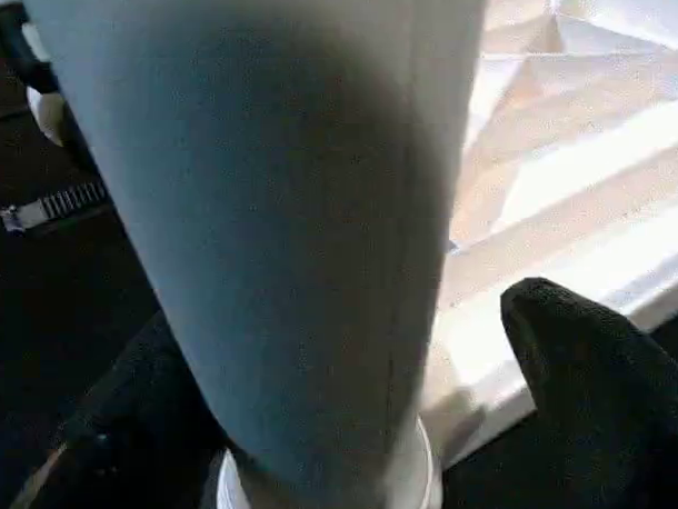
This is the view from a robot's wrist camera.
Question: Tell me the distance from the viewpoint to point column 531, row 455. Report lengths in centimeters.
Answer: 15.9

Question: I'd like the distance from the camera to point column 510, row 457. Report lengths in centimeters.
Answer: 15.9

Question: Of point column 49, row 493 and point column 530, row 426, which is a longer way from the camera?
Answer: point column 530, row 426

Question: depth from camera for point column 491, row 445
Report lengths in centimeters.
Answer: 16.3

Question: How far does the camera sit from point column 20, row 461 in centimeters?
Answer: 16.7

Question: Depth of point column 457, row 492 from the viewer in centimeters?
Answer: 15.1

